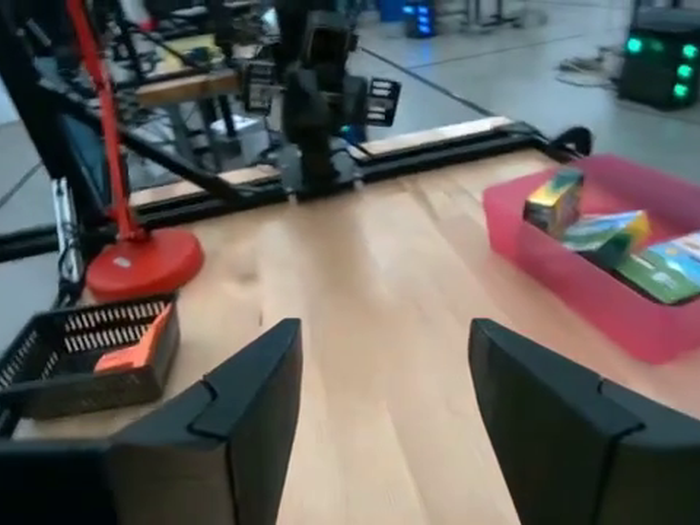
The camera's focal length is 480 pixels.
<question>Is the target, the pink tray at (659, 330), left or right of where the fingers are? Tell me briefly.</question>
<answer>Right!</answer>
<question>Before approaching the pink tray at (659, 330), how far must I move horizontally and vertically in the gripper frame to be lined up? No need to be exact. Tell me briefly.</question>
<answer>You'd move 23 cm right and 12 cm down.</answer>
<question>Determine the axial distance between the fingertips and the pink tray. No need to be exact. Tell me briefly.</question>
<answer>Approximately 22 cm.</answer>
